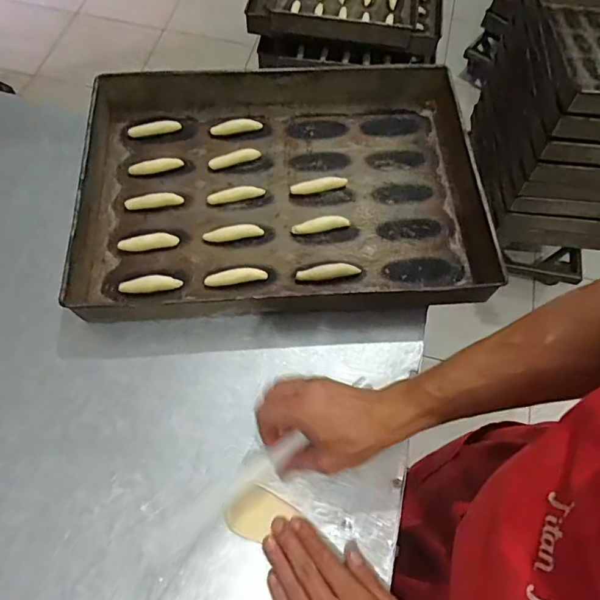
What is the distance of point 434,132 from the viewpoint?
0.723m

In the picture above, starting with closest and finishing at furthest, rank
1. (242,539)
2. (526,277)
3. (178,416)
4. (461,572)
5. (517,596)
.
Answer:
(517,596) < (461,572) < (242,539) < (178,416) < (526,277)

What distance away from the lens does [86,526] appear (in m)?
0.500

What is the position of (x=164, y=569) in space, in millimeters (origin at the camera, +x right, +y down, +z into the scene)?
(-135, 269, 485)

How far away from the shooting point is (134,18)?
1895mm

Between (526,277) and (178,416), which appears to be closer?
(178,416)

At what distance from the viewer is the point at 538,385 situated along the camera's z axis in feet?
1.391

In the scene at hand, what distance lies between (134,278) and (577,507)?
20.43 inches

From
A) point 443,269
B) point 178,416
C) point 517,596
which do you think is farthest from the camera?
point 443,269

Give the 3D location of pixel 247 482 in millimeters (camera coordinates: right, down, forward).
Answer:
(-56, 195, 519)

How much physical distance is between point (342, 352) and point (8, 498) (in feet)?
1.291

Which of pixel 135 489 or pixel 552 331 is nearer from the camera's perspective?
pixel 552 331

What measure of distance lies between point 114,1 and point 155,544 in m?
2.066

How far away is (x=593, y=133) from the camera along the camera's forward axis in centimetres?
109.9

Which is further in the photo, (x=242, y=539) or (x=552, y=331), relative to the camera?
(x=242, y=539)

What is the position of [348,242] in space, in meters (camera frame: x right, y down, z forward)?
(0.065, -0.077, 0.651)

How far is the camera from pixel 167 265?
2.050ft

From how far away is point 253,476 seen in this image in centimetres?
52.3

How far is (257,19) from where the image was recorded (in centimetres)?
120.1

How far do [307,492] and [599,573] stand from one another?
1.094ft

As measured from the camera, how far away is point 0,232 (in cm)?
61.9

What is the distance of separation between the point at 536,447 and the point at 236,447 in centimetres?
30.6

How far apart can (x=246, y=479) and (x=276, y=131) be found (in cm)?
48.7
